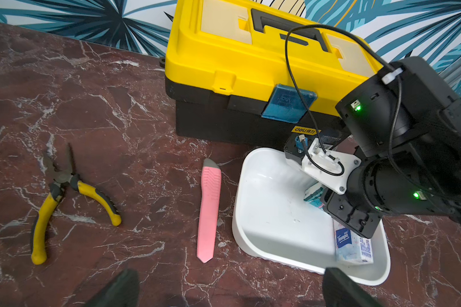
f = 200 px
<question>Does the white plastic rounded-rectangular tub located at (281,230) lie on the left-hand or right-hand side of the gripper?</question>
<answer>Right</answer>
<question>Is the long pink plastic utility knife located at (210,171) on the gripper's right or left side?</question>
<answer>Left</answer>
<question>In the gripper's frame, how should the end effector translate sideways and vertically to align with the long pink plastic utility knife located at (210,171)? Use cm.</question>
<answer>3.4cm left; 7.4cm down</answer>
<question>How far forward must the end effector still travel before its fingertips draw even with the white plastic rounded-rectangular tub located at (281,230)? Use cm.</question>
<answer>18.9cm</answer>
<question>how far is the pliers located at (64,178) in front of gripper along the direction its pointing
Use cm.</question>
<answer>17.8cm</answer>
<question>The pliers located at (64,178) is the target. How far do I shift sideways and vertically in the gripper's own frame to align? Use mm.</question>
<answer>235mm left; 52mm down</answer>
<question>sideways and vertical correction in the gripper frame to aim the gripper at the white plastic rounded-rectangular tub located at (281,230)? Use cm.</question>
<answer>8.9cm right; 15.4cm down</answer>
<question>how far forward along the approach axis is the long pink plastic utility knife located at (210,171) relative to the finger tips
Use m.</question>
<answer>0.236m</answer>
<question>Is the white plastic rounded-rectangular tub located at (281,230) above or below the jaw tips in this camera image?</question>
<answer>Above</answer>
